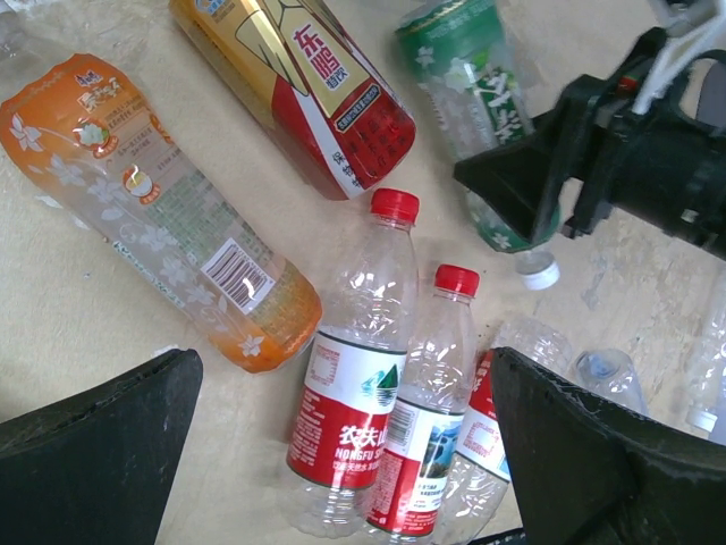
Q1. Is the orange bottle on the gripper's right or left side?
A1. left

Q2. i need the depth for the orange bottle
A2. 227 mm

